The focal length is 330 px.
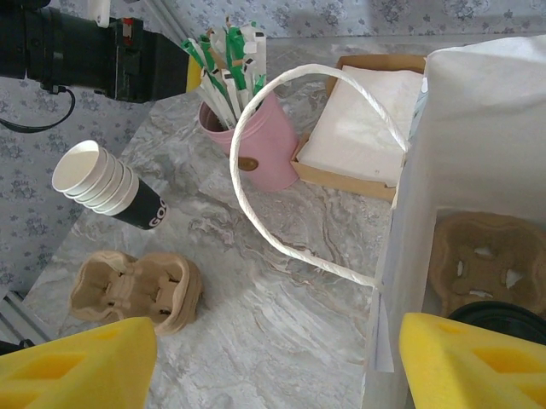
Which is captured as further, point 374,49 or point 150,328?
point 374,49

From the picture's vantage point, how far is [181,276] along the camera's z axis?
47.5 cm

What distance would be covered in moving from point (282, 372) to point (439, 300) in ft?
0.670

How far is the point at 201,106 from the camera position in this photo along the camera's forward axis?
1.508ft

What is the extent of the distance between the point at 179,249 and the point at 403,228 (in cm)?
43.5

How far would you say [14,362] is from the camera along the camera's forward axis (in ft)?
0.218

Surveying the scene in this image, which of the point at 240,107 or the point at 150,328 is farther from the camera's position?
the point at 240,107

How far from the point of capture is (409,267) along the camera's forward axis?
257 mm

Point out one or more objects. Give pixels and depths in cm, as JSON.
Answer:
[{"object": "takeout coffee", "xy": [502, 312], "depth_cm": 23.9}, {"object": "pulp carrier", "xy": [490, 256], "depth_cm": 37.1}]

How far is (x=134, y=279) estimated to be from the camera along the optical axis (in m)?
0.474

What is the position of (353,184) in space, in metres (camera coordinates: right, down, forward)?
(0.107, -0.028, 0.448)

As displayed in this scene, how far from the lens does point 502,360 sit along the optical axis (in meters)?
0.071

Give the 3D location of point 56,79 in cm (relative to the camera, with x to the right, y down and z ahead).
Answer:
(-17.3, -10.0, 26.2)

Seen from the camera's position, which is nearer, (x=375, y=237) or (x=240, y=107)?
(x=240, y=107)

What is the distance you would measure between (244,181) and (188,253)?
152 millimetres

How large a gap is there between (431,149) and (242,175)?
358 millimetres

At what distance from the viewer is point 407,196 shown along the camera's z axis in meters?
0.203

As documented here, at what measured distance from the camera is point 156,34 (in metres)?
0.290
